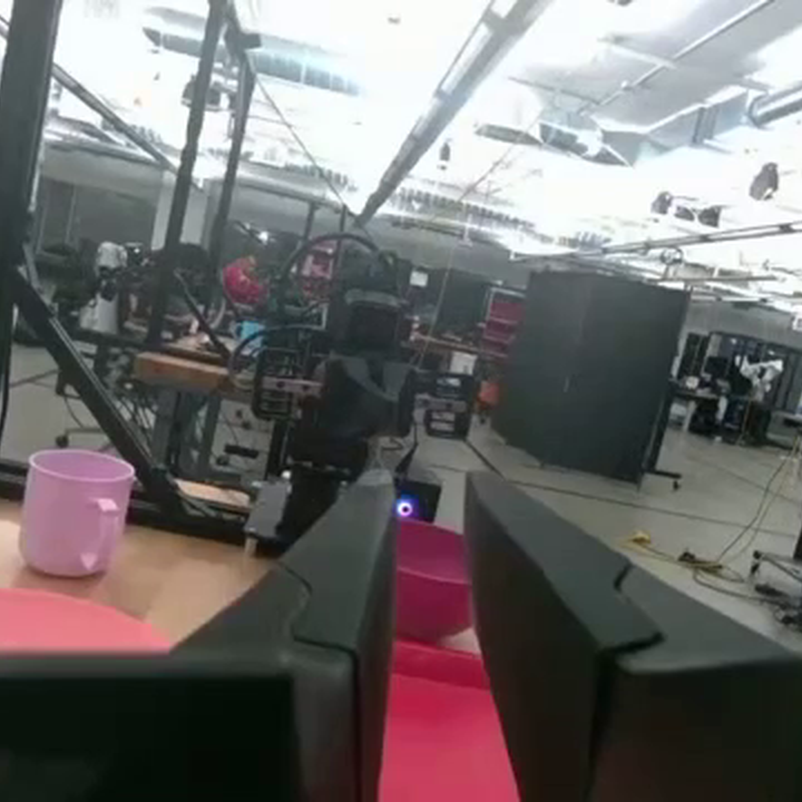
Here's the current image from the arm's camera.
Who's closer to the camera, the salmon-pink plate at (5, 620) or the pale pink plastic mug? the salmon-pink plate
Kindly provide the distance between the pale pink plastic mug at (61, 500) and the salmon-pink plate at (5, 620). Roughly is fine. ~12 cm
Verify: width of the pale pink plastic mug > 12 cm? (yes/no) no
